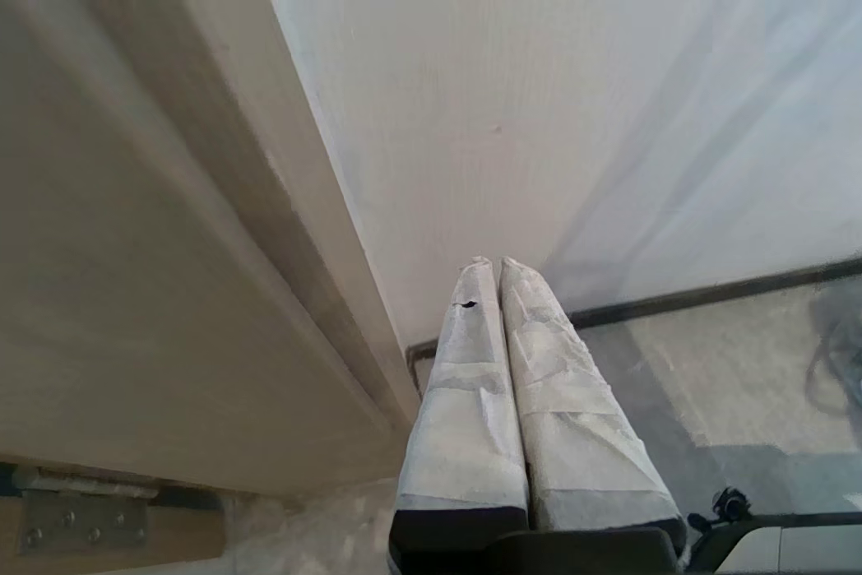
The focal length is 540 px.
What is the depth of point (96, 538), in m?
0.410
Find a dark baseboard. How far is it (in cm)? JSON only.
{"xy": [816, 274], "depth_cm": 78.6}
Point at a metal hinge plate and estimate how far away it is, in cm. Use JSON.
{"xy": [77, 523], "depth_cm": 39.2}
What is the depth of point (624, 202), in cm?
48.8
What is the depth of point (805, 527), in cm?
42.1
